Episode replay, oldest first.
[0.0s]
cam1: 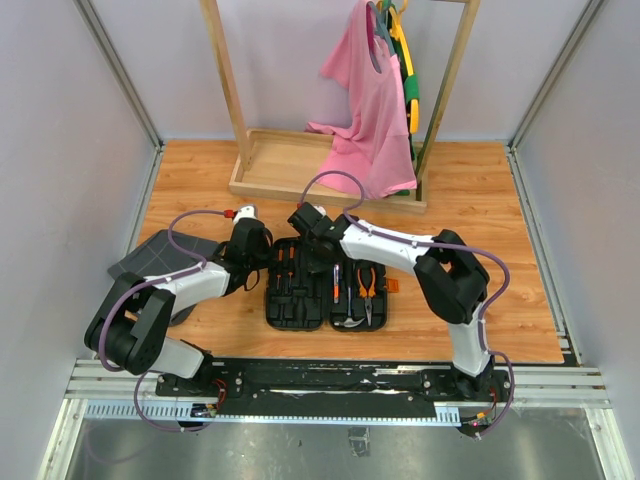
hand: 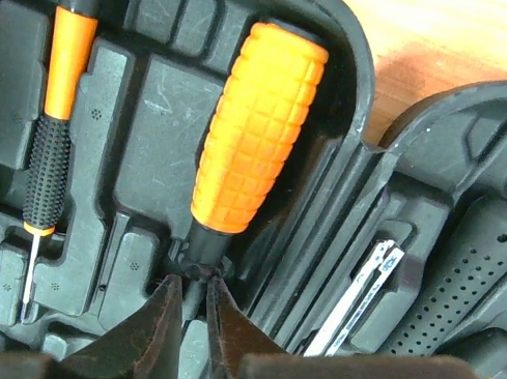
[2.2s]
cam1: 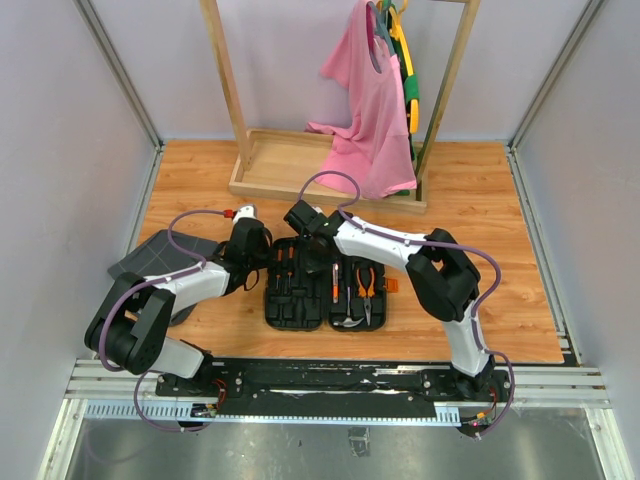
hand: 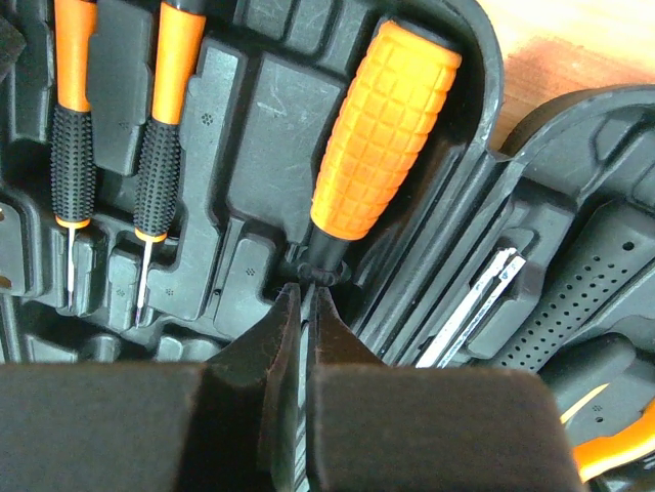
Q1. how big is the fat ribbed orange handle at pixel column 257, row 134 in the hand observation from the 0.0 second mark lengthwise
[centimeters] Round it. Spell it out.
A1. six centimetres

